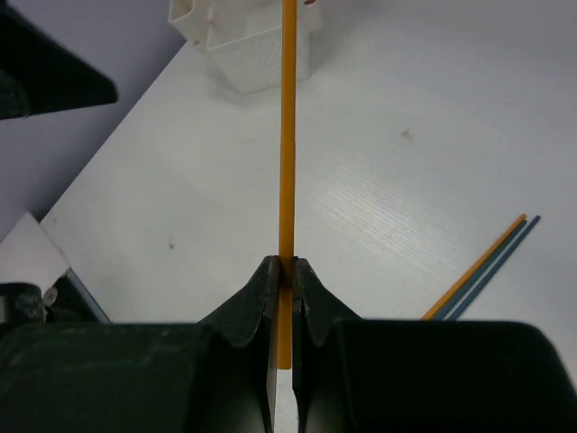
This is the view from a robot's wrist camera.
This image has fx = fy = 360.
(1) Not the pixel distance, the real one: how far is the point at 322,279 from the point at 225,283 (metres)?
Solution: 0.128 metres
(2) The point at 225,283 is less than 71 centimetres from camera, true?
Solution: yes
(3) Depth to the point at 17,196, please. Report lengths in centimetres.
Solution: 63.3 centimetres
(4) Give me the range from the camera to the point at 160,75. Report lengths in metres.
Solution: 0.670 metres
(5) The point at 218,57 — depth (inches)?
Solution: 19.5 inches
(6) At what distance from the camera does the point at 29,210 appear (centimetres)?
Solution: 66.1 centimetres
